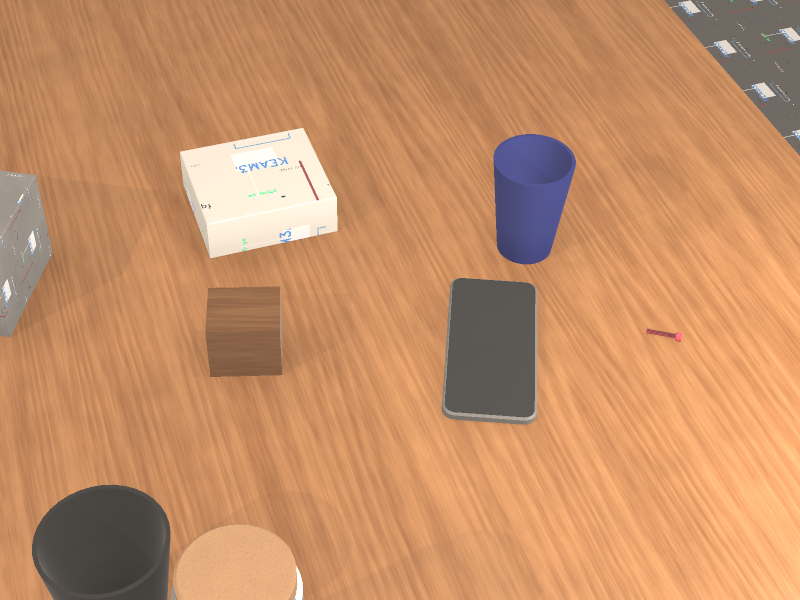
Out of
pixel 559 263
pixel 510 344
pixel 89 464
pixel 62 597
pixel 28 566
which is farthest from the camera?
pixel 559 263

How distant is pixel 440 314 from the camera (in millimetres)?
1119

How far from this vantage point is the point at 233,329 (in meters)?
1.030

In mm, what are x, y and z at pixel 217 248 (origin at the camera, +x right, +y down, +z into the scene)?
(-157, -44, 1154)

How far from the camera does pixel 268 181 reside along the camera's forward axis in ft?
3.845

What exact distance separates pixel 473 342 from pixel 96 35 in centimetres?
57.3

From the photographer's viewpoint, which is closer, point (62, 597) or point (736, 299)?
point (62, 597)

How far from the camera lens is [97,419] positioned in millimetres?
1030

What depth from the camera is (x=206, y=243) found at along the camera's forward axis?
3.808ft

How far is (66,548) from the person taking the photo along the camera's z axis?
0.868m

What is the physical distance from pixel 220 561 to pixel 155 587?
0.251 ft

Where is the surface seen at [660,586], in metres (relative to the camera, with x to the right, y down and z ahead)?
(0.182, 0.200, 0.938)

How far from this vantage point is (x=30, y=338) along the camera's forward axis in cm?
108.8

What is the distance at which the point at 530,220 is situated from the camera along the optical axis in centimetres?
112.0

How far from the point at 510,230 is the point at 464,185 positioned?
115 millimetres

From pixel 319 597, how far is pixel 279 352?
0.686 ft

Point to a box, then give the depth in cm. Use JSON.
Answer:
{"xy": [258, 192], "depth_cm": 116.1}

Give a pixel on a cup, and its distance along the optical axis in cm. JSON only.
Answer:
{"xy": [527, 202], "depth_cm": 110.4}

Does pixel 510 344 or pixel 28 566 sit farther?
pixel 510 344
